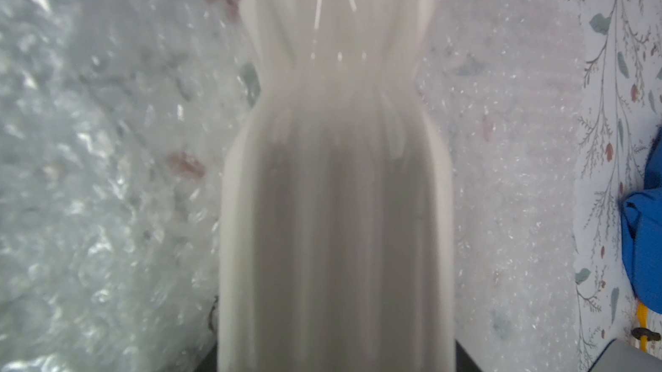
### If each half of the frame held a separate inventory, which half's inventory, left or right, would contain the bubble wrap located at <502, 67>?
right

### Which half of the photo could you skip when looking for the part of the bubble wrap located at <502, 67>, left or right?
left

